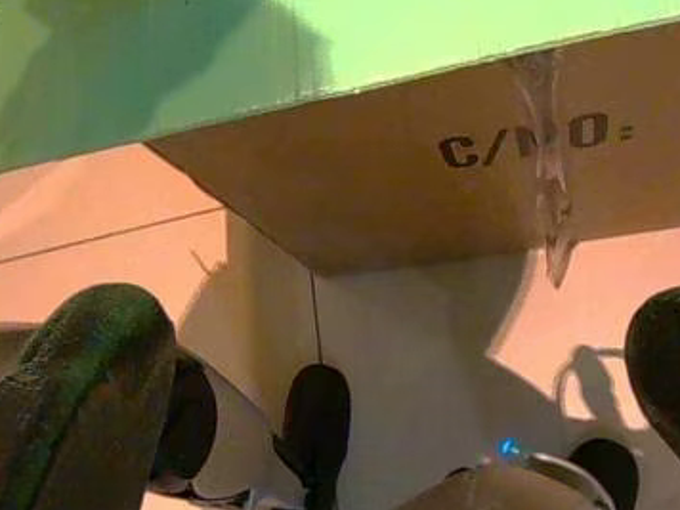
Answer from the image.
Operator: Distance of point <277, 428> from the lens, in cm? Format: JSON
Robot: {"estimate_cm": 73.3}
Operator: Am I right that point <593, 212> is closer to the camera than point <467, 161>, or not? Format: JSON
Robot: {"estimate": false}
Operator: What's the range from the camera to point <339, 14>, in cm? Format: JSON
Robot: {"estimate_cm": 26.9}
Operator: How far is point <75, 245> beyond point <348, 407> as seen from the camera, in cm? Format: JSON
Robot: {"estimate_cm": 16.2}
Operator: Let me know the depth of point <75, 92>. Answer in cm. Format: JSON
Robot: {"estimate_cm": 30.0}
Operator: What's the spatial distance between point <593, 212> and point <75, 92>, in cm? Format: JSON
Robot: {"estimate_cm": 43.6}
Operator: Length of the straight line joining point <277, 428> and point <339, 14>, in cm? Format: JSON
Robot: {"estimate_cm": 53.1}
